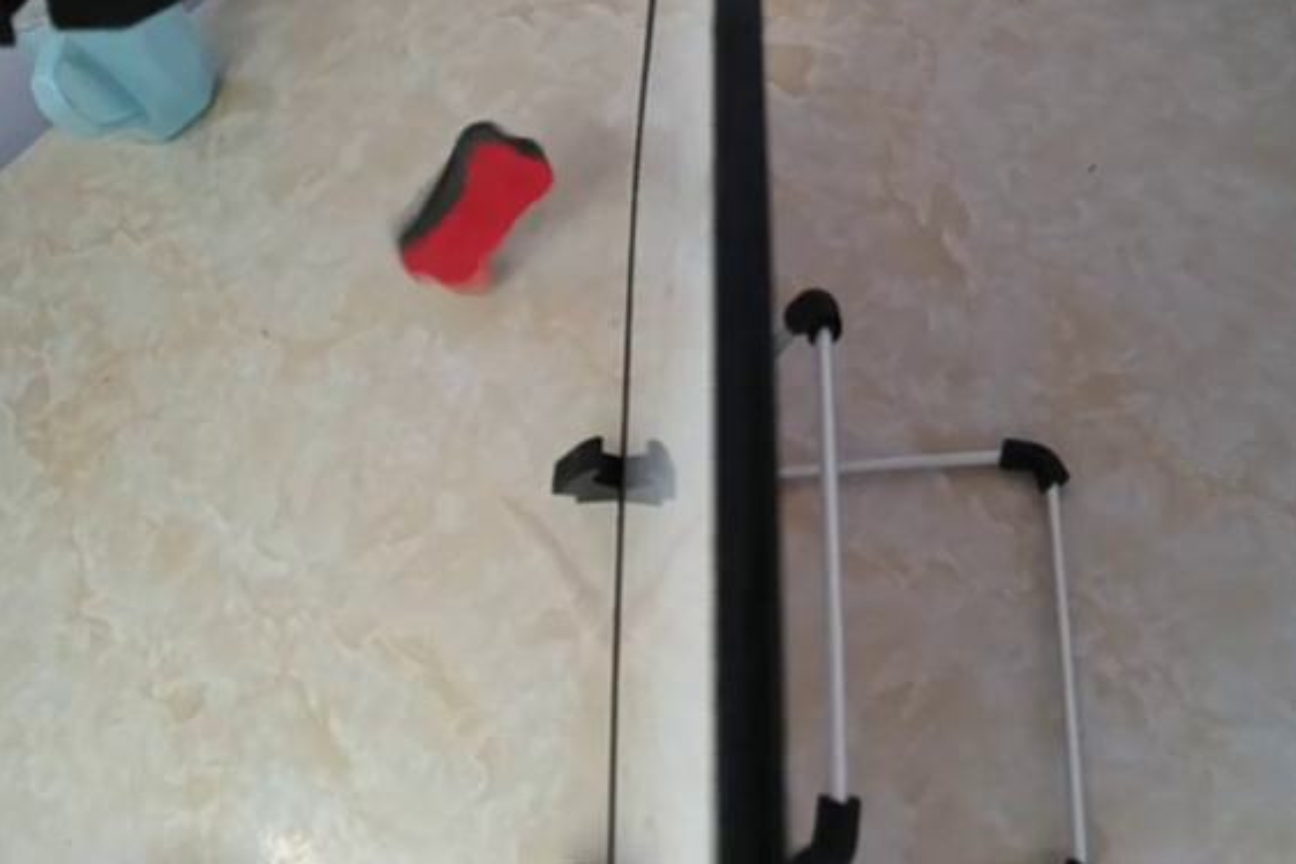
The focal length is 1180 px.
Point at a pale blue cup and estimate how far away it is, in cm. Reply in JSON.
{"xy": [144, 79], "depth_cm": 56.5}
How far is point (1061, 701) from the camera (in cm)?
36.2
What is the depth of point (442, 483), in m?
0.458
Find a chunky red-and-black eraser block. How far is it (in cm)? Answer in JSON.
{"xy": [497, 174], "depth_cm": 45.0}
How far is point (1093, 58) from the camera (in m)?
0.484
